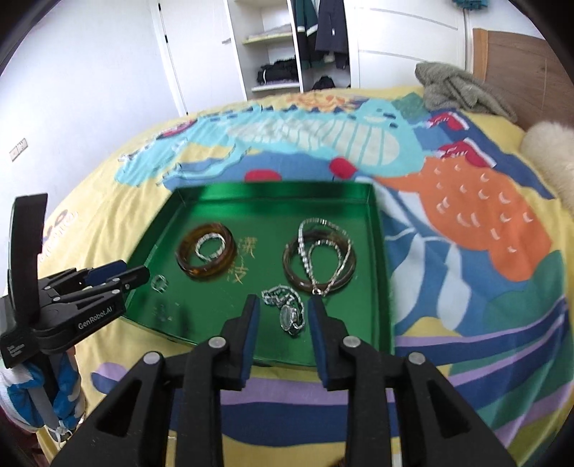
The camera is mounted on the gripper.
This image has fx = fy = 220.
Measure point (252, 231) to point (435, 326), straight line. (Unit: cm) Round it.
23
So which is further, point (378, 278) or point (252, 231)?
point (252, 231)
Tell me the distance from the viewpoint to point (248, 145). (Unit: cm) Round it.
44
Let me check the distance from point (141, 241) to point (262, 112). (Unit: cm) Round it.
56
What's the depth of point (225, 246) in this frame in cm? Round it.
25
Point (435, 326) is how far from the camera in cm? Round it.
15
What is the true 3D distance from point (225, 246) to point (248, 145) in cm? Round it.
29
